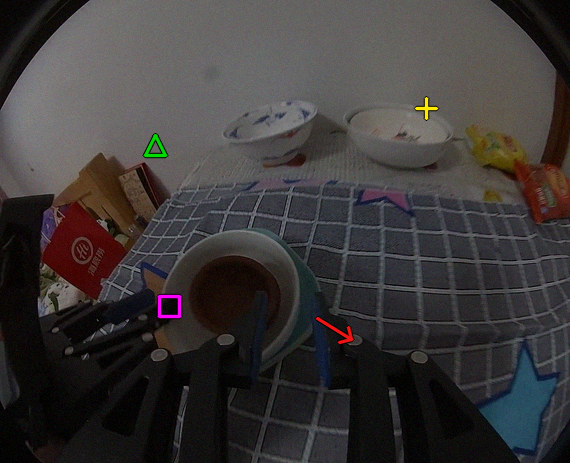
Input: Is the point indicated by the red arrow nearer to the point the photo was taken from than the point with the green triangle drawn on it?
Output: yes
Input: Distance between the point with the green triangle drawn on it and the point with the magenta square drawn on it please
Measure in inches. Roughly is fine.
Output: 24
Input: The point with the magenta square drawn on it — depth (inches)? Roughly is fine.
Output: 6
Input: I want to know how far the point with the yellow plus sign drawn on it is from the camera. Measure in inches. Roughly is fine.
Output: 13
